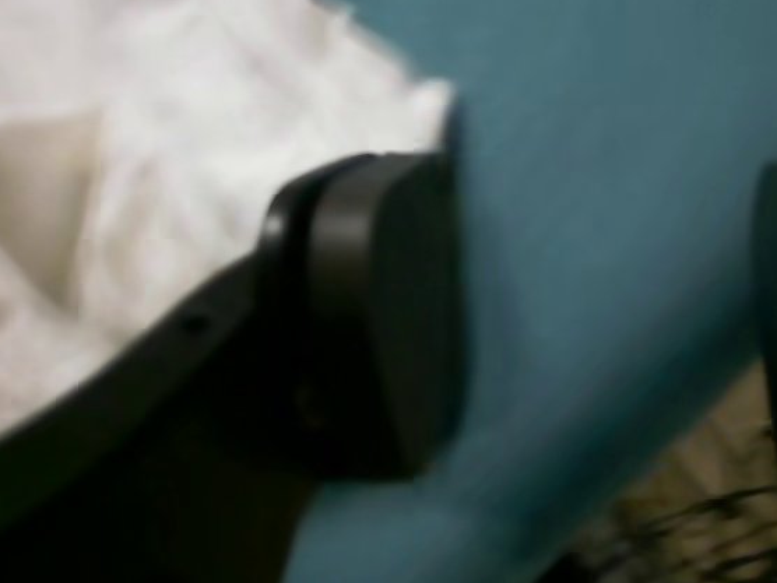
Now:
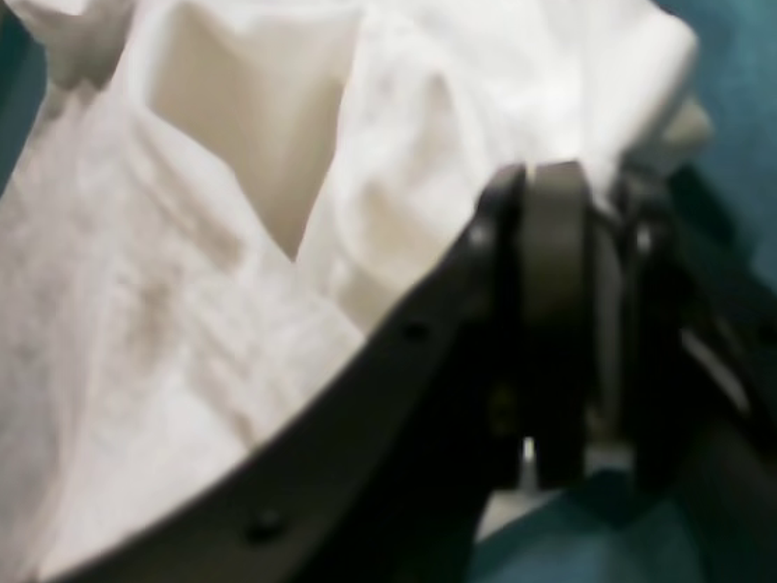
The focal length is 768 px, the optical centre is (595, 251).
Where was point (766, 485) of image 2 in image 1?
on the gripper
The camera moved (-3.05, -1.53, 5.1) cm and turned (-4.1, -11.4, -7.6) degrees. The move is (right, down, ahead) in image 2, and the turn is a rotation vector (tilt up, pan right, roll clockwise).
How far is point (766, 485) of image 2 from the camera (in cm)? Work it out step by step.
Match in image 1: it moves with the camera, so can't triangulate
Estimated depth ≈ 7.1 cm
